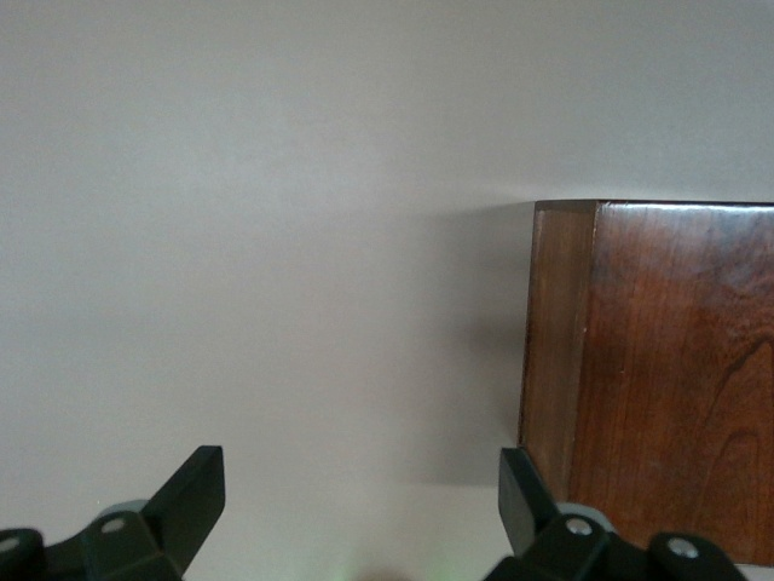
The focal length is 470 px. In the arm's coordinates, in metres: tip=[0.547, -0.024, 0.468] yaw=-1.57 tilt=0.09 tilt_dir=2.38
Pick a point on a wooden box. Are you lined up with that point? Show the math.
Wooden box: pixel (648, 396)
Going straight down, the gripper lands at: (404, 289)
Offset right in the image ≈ 0.228 m
Offset up in the image ≈ -0.072 m
Image right, in the arm's axes = (cos(yaw), sin(yaw)) = (cos(-1.57), sin(-1.57)) = (0.001, -1.000)
Image up, in the arm's axes = (-sin(yaw), cos(yaw)) = (1.000, 0.001)
Move = offset right × image right + offset up × image up = 0.228 × (0.001, -1.000) + (-0.072) × (1.000, 0.001) = (-0.072, -0.228) m
Target = tip + move = (0.547, -0.024) + (-0.072, -0.228) = (0.475, -0.252) m
Distance to move = √((-0.072)² + (-0.228)²) = 0.239 m
Lined up (within 0.02 m)? 0.239 ≥ 0.02, so no
